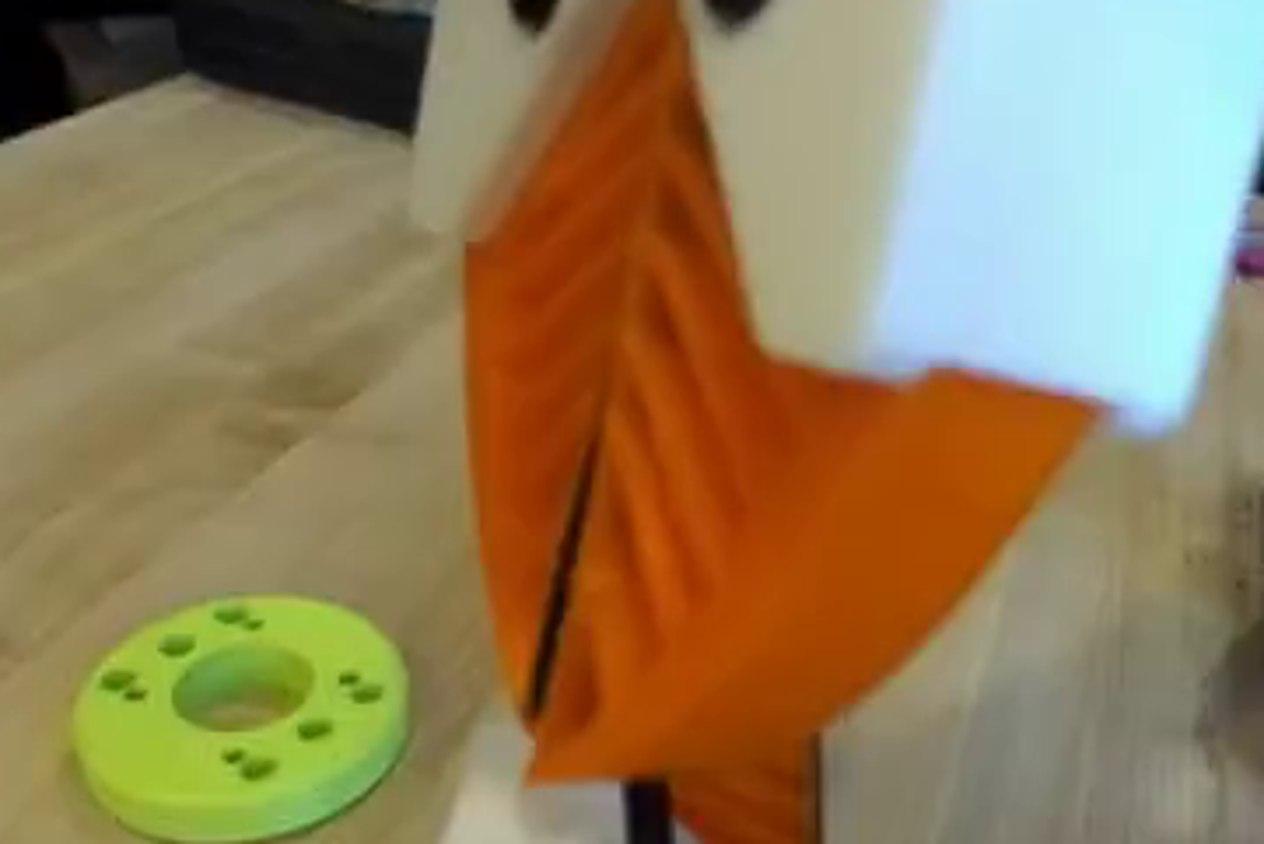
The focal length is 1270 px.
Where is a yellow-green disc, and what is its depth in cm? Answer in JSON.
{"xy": [243, 709], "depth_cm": 38.5}
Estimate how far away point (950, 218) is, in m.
0.09
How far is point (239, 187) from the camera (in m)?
0.71
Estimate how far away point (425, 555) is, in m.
0.46
